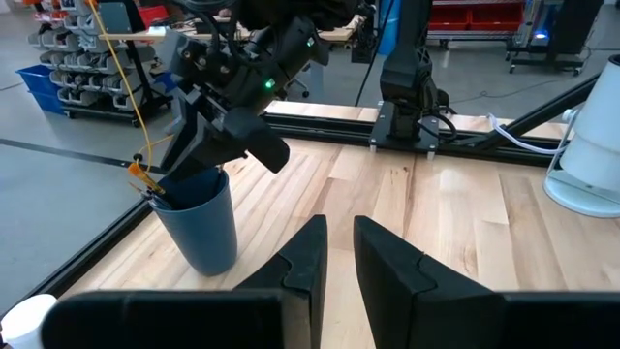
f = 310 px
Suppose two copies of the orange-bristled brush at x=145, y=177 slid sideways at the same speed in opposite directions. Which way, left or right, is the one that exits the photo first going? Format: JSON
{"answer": "left"}
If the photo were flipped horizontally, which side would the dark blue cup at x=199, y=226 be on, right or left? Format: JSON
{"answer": "right"}
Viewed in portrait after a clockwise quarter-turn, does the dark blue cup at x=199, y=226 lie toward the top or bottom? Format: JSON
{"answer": "top"}
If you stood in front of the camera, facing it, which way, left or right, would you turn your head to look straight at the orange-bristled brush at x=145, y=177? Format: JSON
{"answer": "right"}
